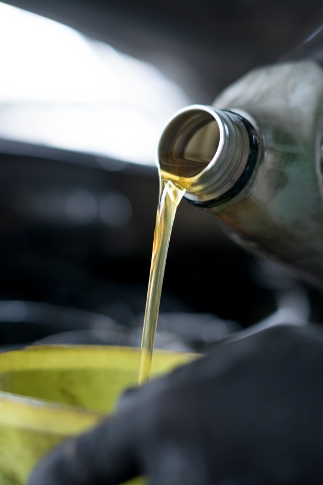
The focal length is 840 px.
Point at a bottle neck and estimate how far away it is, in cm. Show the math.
Location: (209, 153)
Edges: (176, 114), (238, 191)
Size in pixels = sqrt((238 - 176)**2 + (191 - 114)**2) = 99 px
Physical size ~ 4.8 cm
Depth = focal length * physical size / size in pixels = 840 * 4.8 / 99 = 40.7 cm
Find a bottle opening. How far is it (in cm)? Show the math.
Location: (189, 143)
Edges: (170, 174), (208, 112)
Size in pixels = sqrt((208 - 170)**2 + (174 - 112)**2) = 73 px
Physical size ~ 3.7 cm
Depth = focal length * physical size / size in pixels = 840 * 3.7 / 73 = 42.6 cm
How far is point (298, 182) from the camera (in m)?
0.419
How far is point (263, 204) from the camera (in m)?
0.418
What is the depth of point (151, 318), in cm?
40.2
